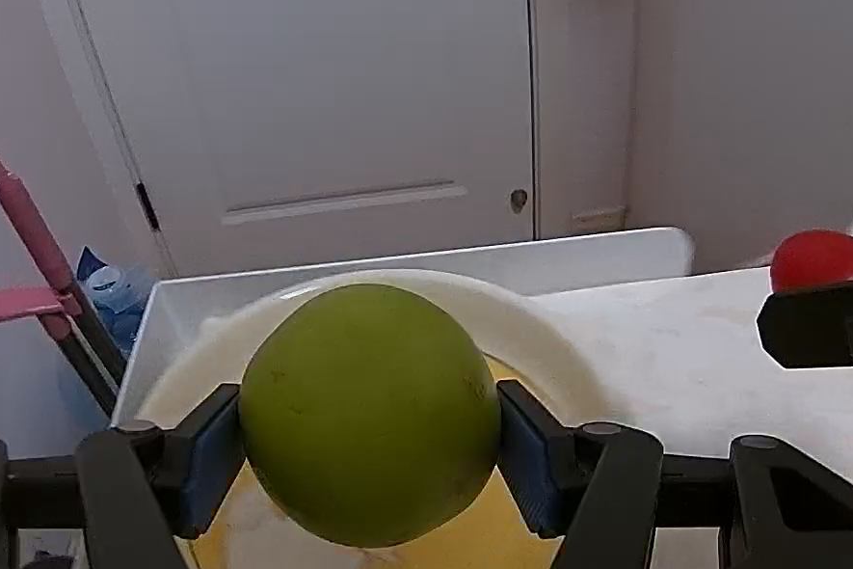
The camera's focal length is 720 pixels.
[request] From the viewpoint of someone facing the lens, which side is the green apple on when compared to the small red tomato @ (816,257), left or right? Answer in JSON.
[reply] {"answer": "right"}
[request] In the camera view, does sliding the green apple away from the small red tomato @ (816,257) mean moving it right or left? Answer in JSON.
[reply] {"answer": "left"}
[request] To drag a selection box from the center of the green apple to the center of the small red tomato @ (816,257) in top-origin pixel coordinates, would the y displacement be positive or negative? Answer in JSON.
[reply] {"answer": "negative"}
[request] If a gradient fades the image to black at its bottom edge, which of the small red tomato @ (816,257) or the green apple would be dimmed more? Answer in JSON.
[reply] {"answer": "the green apple"}
